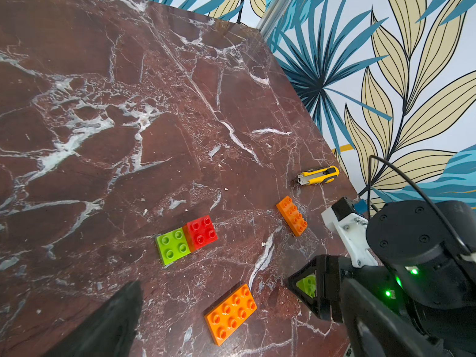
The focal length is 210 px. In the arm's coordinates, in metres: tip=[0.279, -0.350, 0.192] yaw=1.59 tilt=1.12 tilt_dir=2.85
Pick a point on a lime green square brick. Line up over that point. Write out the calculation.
Lime green square brick: at (172, 245)
Spot straight below the gripper: (152, 302)
Error right in the image ≈ 0.009 m
Error up in the image ≈ 0.056 m
Image right, in the arm's axes = (cos(yaw), sin(yaw)) = (cos(1.59), sin(1.59)) = (-0.019, 1.000)
Image up, in the arm's axes = (-sin(yaw), cos(yaw)) = (-1.000, -0.019)
Move = error right × image right + error up × image up = 0.009 × (-0.019, 1.000) + 0.056 × (-1.000, -0.019) = (-0.056, 0.008) m
Goal = tip + move = (0.279, -0.350) + (-0.056, 0.008) = (0.223, -0.342) m
Length of the move = √((-0.056)² + 0.008²) = 0.057 m
Lined up already (within 0.02 m)? 0.057 ≥ 0.02, so no
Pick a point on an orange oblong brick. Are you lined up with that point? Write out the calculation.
Orange oblong brick: at (293, 217)
Spot straight below the gripper: (152, 302)
Error right in the image ≈ 0.216 m
Error up in the image ≈ 0.128 m
Image right, in the arm's axes = (cos(yaw), sin(yaw)) = (cos(1.59), sin(1.59)) = (-0.019, 1.000)
Image up, in the arm's axes = (-sin(yaw), cos(yaw)) = (-1.000, -0.019)
Move = error right × image right + error up × image up = 0.216 × (-0.019, 1.000) + 0.128 × (-1.000, -0.019) = (-0.132, 0.214) m
Goal = tip + move = (0.279, -0.350) + (-0.132, 0.214) = (0.147, -0.136) m
Length of the move = √((-0.132)² + 0.214²) = 0.251 m
Lined up (within 0.02 m)? 0.251 ≥ 0.02, so no
